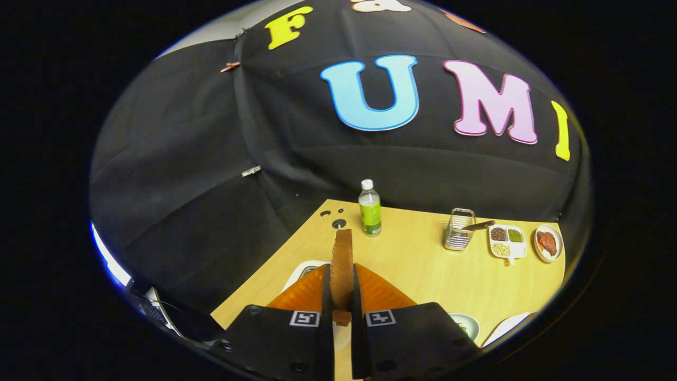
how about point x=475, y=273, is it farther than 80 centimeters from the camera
Nope.

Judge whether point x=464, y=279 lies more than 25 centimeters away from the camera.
Yep.

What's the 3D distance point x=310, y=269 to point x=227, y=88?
93.1 centimeters.

